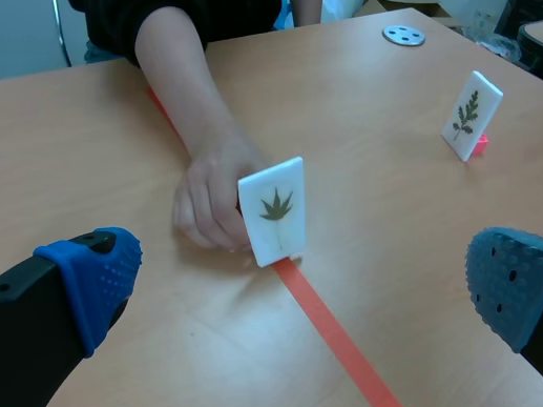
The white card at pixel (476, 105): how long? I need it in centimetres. 8.8 cm end to end.
